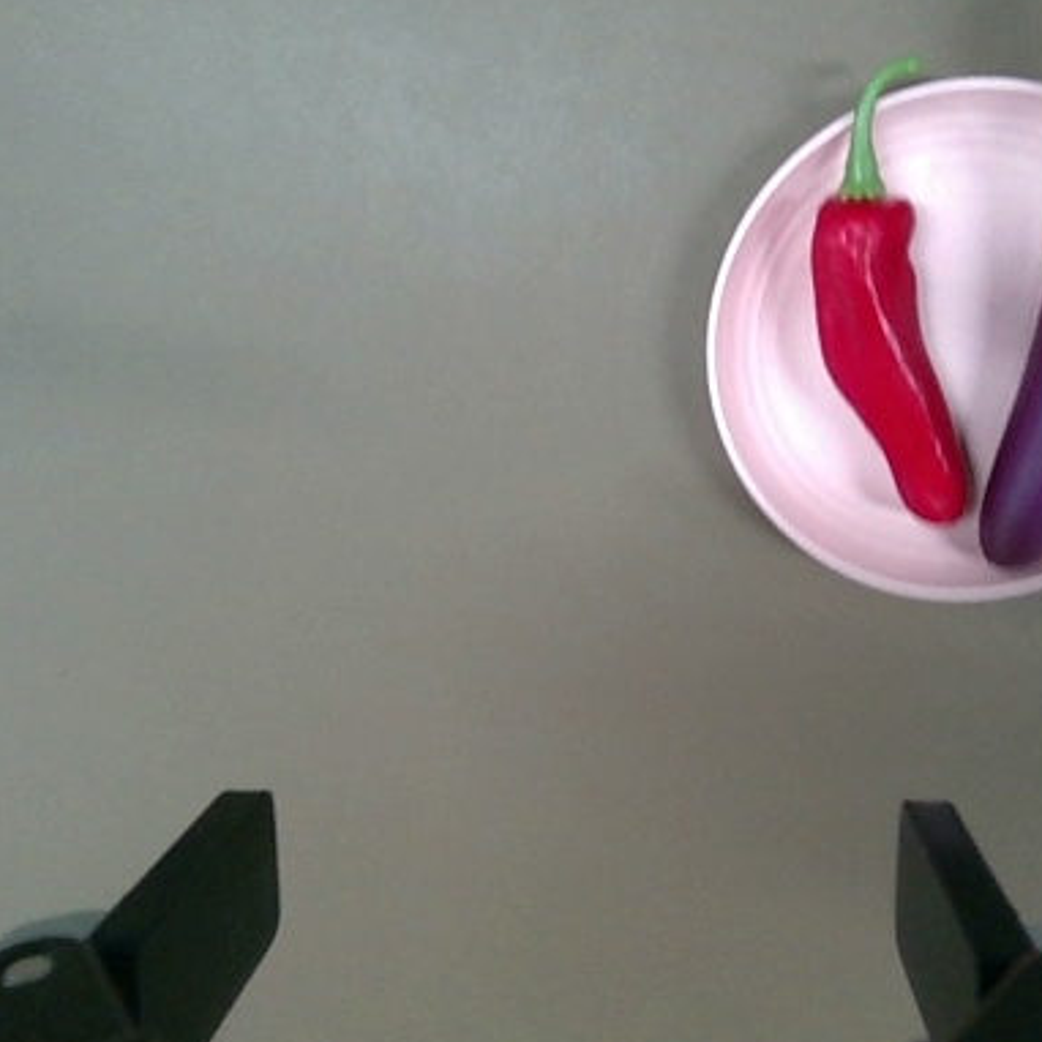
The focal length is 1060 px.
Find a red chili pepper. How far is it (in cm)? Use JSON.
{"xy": [860, 265], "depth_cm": 38.1}
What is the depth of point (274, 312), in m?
0.445
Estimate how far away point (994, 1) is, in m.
0.397
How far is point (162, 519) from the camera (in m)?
0.472
